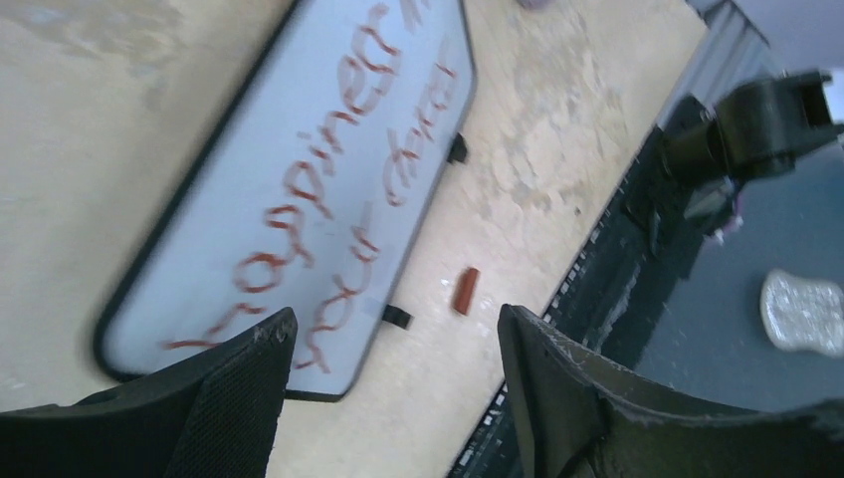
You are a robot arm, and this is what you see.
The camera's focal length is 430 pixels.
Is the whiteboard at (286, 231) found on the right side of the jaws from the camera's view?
No
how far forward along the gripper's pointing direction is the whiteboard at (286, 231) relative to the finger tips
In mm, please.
59 mm
